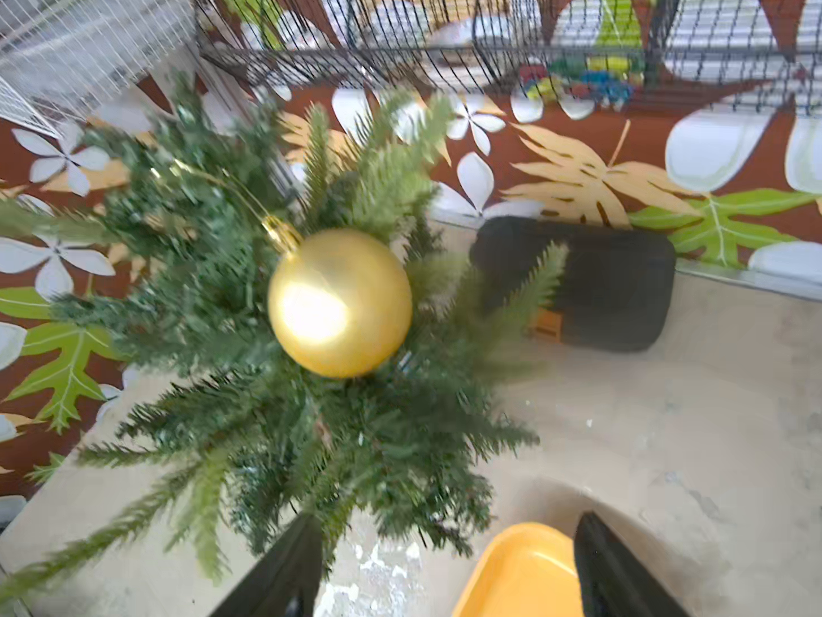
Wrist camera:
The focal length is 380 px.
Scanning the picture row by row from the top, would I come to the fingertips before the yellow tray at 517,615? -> Yes.
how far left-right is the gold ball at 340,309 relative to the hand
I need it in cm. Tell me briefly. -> Looks like 4.0 centimetres left.
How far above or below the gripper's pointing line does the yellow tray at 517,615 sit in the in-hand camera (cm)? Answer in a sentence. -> Moving 30.2 centimetres down aligns it.
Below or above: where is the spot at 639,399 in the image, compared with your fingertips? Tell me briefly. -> The spot at 639,399 appears above the fingertips in the image.
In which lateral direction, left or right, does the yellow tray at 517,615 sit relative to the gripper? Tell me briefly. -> Looks like right.
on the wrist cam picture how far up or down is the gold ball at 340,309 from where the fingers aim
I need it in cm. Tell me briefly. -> Just 2.8 centimetres up.
